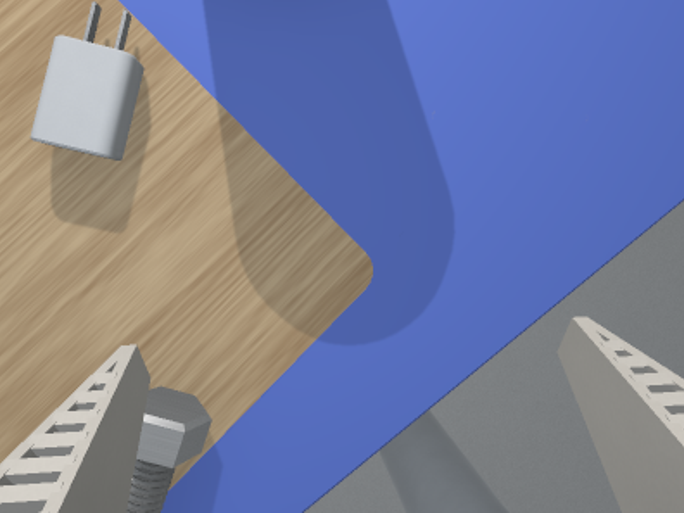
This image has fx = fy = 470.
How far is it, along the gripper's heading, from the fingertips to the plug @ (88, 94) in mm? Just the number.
105
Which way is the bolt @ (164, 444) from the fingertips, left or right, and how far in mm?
left: 68
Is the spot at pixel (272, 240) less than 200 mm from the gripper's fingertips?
Yes.
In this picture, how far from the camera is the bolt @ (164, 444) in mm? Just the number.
178
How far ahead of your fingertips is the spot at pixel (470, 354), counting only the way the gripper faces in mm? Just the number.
61
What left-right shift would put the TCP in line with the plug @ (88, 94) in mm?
left: 95
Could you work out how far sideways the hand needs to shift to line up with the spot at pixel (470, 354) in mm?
right: 67
